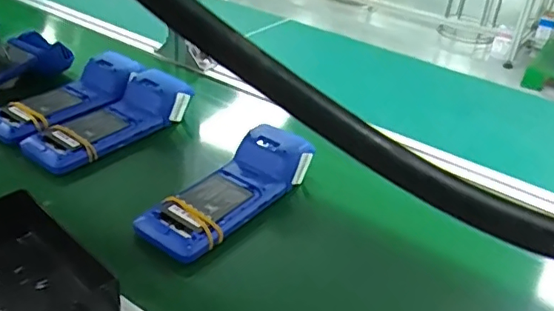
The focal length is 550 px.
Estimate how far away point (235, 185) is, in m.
0.589
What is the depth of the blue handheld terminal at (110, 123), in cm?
72.2
